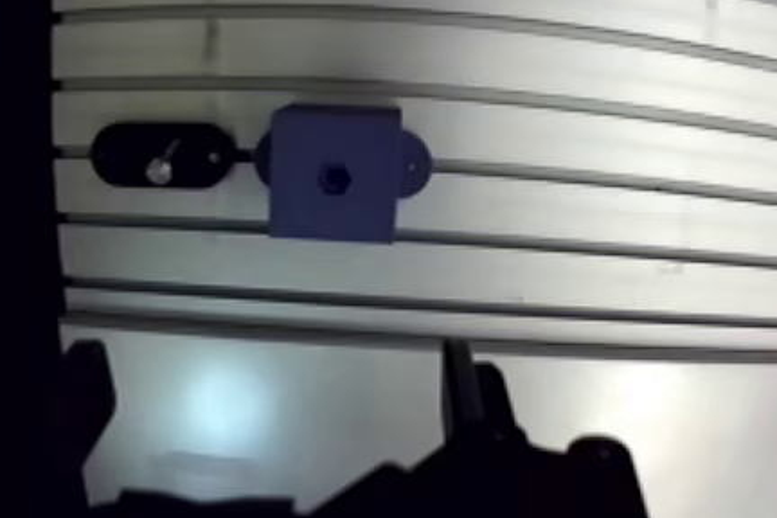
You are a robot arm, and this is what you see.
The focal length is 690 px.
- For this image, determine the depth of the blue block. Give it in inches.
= 15.2
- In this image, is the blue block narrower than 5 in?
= Yes.
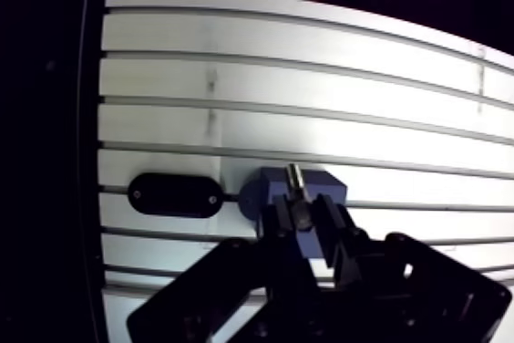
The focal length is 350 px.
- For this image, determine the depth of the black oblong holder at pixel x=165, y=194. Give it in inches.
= 14.4
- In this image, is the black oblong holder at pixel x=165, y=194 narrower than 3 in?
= Yes.
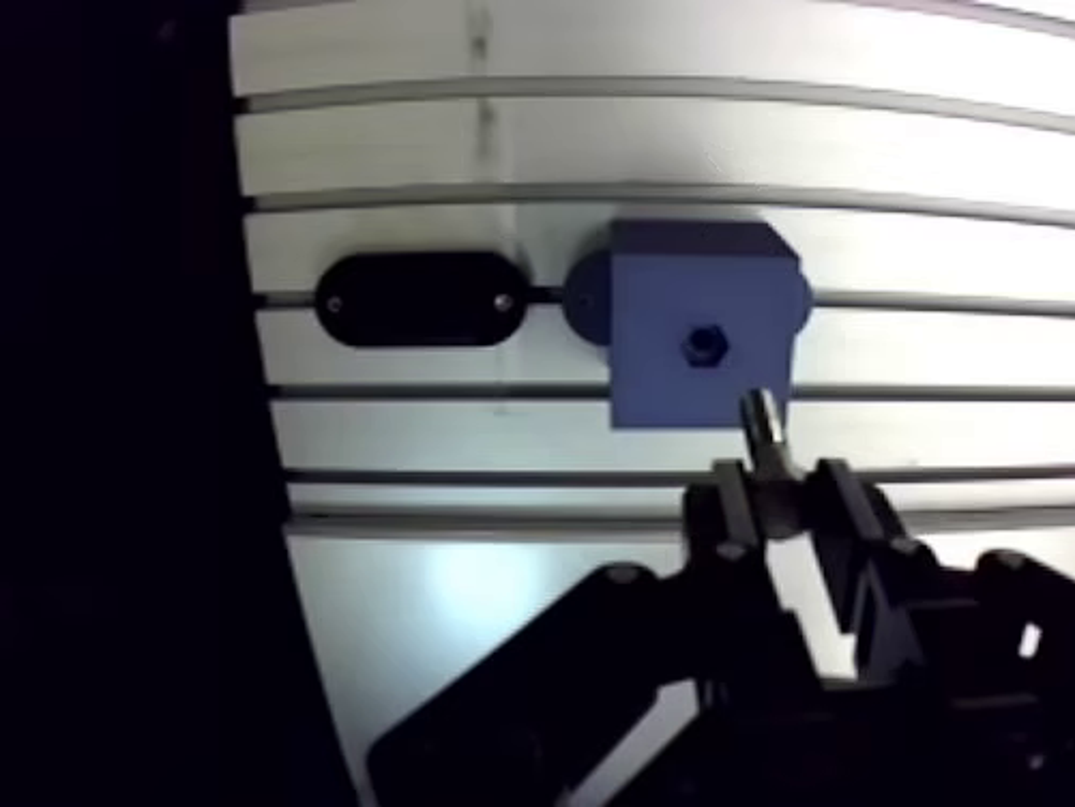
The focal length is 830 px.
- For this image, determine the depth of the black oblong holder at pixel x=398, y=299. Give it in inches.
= 14.7
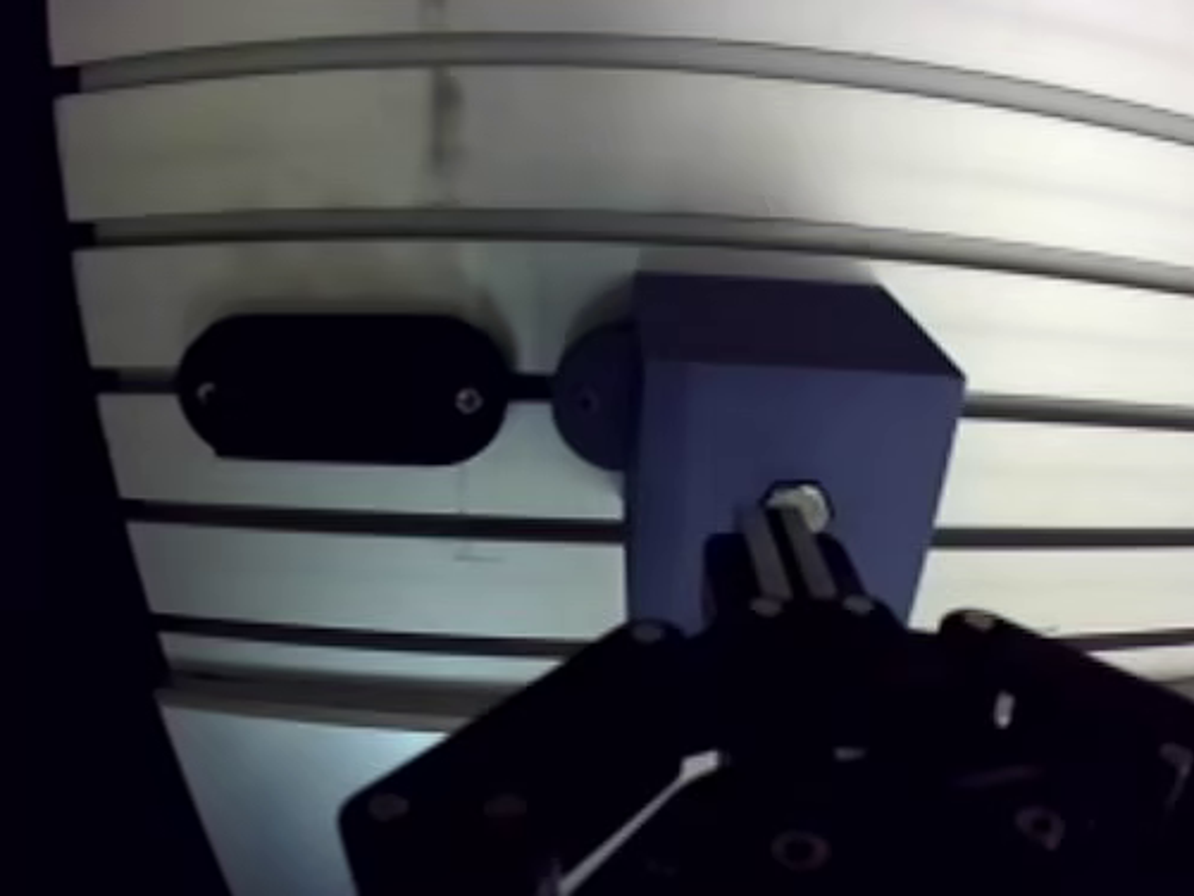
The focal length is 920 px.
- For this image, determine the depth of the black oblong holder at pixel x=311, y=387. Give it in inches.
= 10.2
